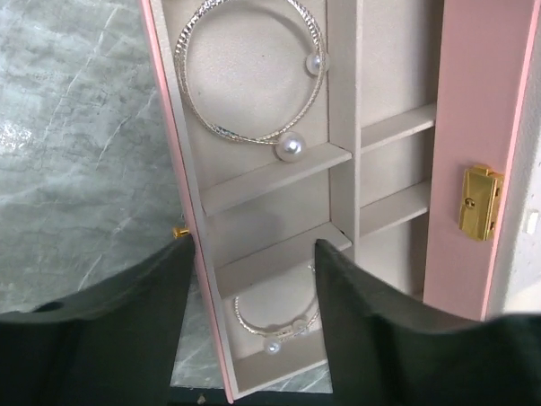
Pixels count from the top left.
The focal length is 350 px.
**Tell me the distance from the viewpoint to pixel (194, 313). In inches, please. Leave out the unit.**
8.2

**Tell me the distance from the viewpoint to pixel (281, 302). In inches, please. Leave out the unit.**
9.2

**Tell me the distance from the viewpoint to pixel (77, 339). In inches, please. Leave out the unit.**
2.4

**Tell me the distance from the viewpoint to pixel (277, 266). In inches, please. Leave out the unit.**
7.4

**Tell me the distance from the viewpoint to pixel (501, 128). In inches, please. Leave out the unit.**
6.0

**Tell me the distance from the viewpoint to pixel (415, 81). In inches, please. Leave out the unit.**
8.0

